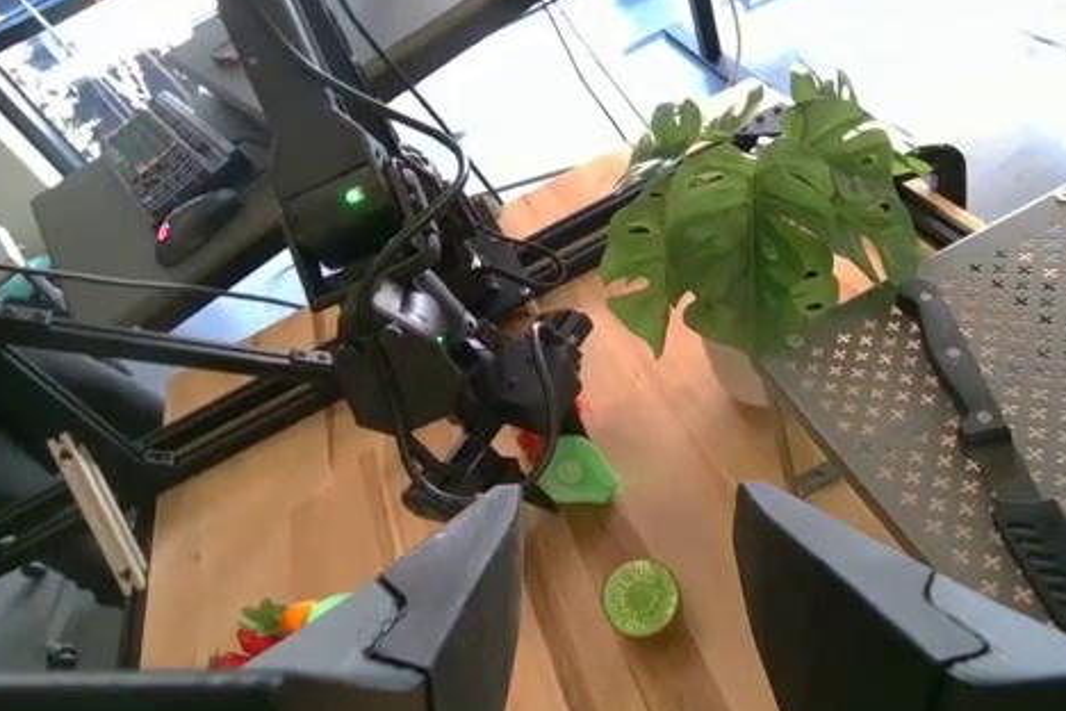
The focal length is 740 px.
How do the leafy plant and the green lime slice at (638, 595) compare, which is closer to the camera?
Answer: the leafy plant
Give me the width of the green lime slice at (638, 595), please. No need to be exact.
Answer: 0.05 metres
What's the length of the vector from the green lime slice at (638, 595) to the leafy plant at (741, 222)? No need to be exact.
Answer: 0.23 metres
